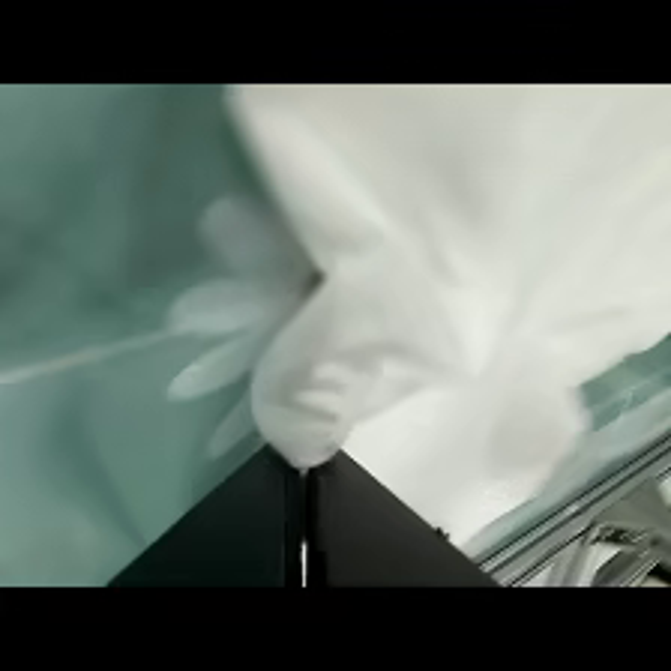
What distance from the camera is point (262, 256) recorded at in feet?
0.59

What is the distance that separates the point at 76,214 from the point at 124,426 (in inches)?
2.35

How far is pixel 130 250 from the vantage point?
6.11 inches

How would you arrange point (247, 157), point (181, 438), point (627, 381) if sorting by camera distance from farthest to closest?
point (627, 381), point (181, 438), point (247, 157)

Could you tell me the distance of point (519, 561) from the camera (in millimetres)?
410

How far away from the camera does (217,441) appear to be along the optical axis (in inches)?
8.09

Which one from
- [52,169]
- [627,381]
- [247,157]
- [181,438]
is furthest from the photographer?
[627,381]

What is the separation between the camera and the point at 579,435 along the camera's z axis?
38.4 centimetres

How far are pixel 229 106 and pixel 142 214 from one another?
2.9 centimetres

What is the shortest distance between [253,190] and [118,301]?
1.58 inches

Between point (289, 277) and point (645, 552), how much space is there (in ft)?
1.19

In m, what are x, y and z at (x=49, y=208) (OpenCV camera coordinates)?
(-0.050, -0.027, 0.138)

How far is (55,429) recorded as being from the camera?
0.17 m

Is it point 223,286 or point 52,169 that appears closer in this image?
point 52,169

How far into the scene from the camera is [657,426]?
0.47 meters

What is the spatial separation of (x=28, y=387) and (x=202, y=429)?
0.177 ft

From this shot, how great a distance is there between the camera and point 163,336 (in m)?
0.17

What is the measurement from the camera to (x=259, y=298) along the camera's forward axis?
18.8 cm

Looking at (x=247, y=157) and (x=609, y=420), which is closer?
(x=247, y=157)

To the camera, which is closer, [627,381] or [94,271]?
[94,271]

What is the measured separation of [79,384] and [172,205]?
47 millimetres

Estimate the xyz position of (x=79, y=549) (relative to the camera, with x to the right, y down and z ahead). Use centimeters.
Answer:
(-6.1, 5.3, 19.0)

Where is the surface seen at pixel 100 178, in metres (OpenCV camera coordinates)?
(-0.042, -0.033, 0.141)
